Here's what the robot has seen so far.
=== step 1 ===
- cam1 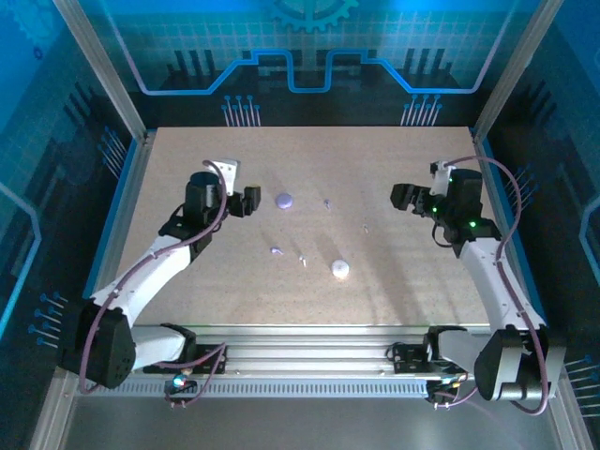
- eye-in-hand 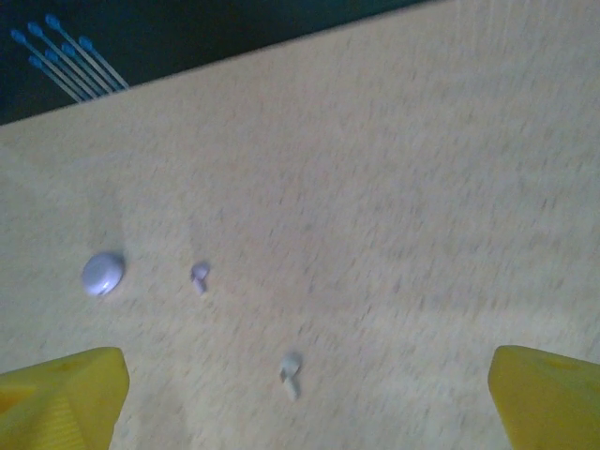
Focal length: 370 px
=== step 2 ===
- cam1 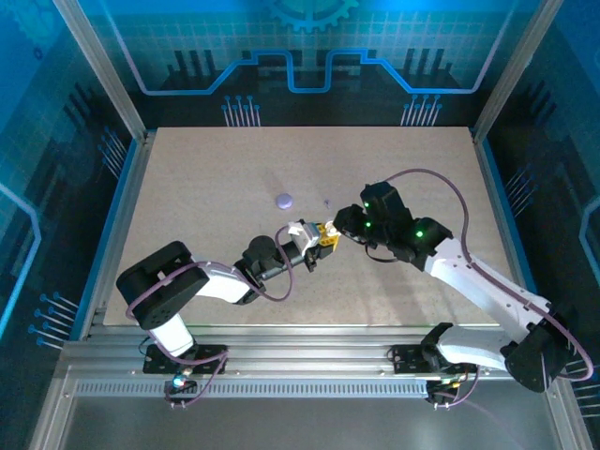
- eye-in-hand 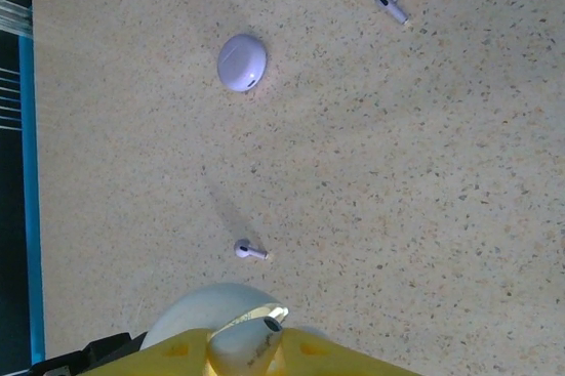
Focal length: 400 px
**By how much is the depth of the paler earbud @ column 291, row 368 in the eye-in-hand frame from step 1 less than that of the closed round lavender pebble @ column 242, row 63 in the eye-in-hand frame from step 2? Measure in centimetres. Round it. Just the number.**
5

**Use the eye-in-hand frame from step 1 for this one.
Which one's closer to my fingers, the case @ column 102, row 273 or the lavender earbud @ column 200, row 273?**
lavender earbud

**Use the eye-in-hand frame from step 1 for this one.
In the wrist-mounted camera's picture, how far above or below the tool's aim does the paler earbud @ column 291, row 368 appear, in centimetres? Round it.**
16 down

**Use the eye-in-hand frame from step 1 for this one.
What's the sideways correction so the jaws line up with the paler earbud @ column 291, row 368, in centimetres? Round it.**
1 to the left

